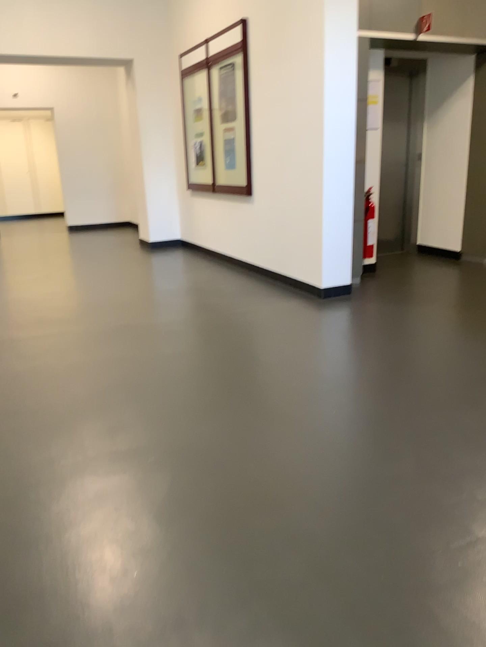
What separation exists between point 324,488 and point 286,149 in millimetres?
3414

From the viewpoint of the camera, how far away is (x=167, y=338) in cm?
370

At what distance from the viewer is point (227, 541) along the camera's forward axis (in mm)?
1719

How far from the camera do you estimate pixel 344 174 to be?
4.43m

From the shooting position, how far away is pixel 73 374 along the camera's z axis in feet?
10.3

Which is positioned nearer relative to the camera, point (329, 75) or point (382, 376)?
point (382, 376)

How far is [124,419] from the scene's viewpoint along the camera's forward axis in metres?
2.57

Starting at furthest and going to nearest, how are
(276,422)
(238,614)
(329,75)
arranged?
(329,75), (276,422), (238,614)

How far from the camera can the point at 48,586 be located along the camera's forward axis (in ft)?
5.11

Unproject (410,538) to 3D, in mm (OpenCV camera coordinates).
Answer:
(528, 698, 1695)

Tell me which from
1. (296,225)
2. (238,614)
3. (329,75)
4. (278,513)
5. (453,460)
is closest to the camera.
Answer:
(238,614)

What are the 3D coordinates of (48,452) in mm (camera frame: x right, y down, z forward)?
(-824, 579, 2297)

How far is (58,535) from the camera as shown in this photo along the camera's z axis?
1770mm

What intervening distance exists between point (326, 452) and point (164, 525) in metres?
0.75

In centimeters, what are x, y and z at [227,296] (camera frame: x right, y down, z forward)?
(-12, -18, 477)

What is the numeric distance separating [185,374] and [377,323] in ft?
5.04

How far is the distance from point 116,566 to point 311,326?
2506 millimetres

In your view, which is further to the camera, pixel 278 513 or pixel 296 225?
pixel 296 225

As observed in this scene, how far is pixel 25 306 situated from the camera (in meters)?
4.67

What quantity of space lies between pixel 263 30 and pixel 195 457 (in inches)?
156

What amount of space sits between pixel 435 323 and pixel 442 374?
94cm

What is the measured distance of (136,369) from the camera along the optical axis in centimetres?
319
